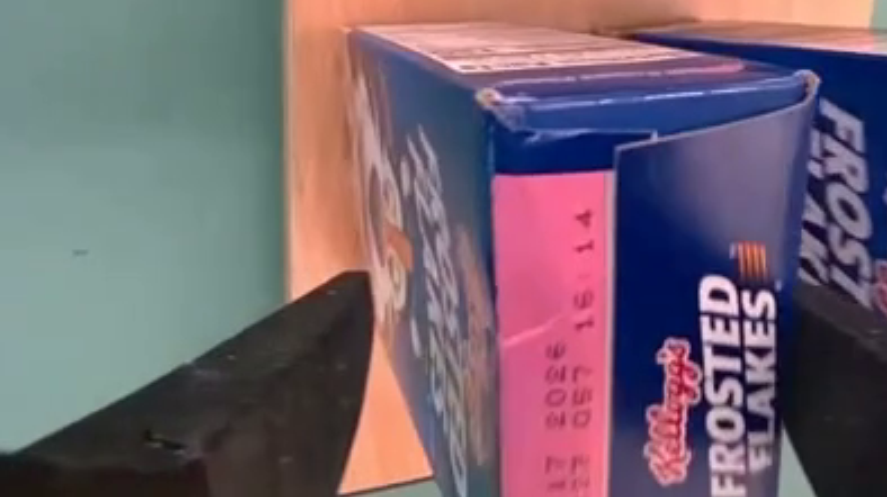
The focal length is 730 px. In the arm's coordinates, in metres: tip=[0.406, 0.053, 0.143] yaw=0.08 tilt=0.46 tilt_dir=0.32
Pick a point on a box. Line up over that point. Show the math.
Box: at (608, 304)
Where the gripper would land: (569, 302)
Gap right in the image ≈ -0.010 m, after correcting for the viewing angle (in raw pixels, the point is right of the landing spot)
Gap up in the image ≈ 0.012 m
Image right, in the arm's axes = (cos(yaw), sin(yaw)) = (cos(0.08), sin(0.08)) = (0.997, 0.080)
Image up, in the arm's axes = (-sin(yaw), cos(yaw)) = (-0.080, 0.997)
Move = gap right × image right + gap up × image up = -0.010 × (0.997, 0.080) + 0.012 × (-0.080, 0.997) = (-0.011, 0.011) m
Goal = tip + move = (0.406, 0.053) + (-0.011, 0.011) = (0.395, 0.064) m
Distance to move = √((-0.011)² + 0.011²) = 0.016 m
Lined up before moving (within 0.02 m)? 0.016 < 0.02, so yes
